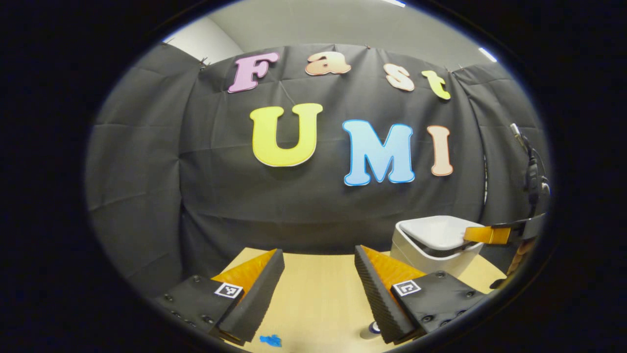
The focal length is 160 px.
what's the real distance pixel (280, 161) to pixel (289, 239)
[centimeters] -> approx. 49.2 cm
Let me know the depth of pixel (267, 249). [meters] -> approx. 0.838 m
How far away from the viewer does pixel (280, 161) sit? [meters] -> approx. 0.795 m
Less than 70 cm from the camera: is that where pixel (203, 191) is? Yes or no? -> no
